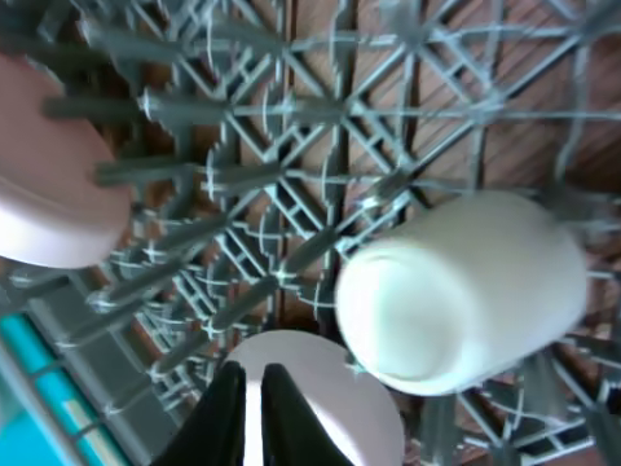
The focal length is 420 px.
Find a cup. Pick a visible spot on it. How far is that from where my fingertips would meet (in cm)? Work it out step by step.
Where the fingertips would meet: at (250, 385), depth ~ 9.5 cm
Cup: at (462, 303), depth ~ 14.9 cm
Forward = object depth - fingertip depth = 14.9 - 9.5 = 5.4 cm
Right of the fingertips ~ 7.5 cm
Down from the fingertips ~ -0.9 cm
Distance = sqrt(forward**2 + right**2 + down**2) = sqrt(5.4**2 + 7.5**2 + (-0.9)**2) = 9.3 cm
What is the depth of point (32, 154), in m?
0.210
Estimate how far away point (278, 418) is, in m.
0.067
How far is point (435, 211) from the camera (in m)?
0.190
